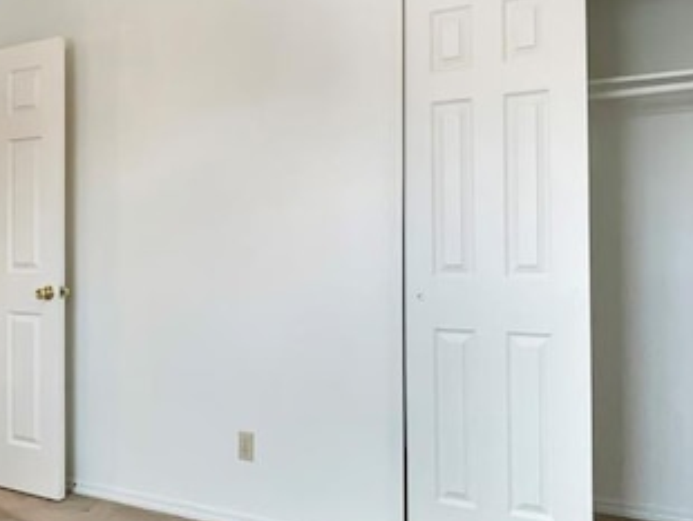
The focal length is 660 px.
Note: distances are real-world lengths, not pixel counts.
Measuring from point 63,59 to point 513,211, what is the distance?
7.00 feet

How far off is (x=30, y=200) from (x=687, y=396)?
303 cm

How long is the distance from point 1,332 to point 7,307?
5.2 inches

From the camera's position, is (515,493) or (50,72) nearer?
(515,493)

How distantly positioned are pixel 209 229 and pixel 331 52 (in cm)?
88

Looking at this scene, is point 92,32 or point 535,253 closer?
point 535,253

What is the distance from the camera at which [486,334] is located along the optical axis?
230 centimetres

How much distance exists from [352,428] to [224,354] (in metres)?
0.63

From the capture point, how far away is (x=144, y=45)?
2.90 meters

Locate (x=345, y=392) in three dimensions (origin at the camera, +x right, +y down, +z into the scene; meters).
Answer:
(0.00, 0.49, 2.51)

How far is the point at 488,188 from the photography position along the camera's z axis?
2.27m

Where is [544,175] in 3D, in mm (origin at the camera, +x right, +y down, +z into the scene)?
(663, -287, 2190)

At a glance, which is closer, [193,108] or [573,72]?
[573,72]

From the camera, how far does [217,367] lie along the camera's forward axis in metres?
2.77

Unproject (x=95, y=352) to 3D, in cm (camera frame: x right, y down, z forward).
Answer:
(-115, 42, 307)

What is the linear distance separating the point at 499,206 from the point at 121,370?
1.83 metres

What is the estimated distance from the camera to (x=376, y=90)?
241 cm

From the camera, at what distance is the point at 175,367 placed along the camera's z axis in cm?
287

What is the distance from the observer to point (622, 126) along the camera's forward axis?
9.17ft

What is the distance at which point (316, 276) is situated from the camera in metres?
2.55

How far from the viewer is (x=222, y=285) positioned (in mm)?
2744
